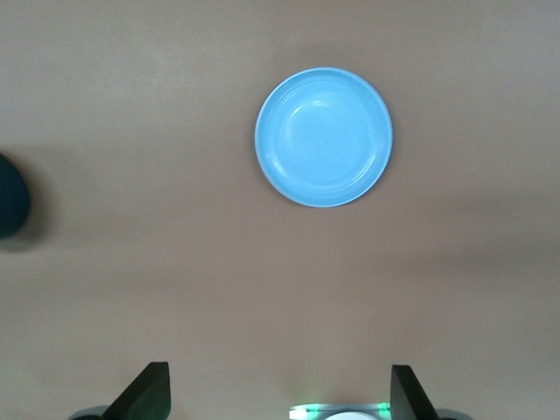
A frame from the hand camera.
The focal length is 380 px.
The real width of the plate near (324,126) is roughly twenty centimetres.
The range from the camera to the plate near (324,126) is fifty-six centimetres.
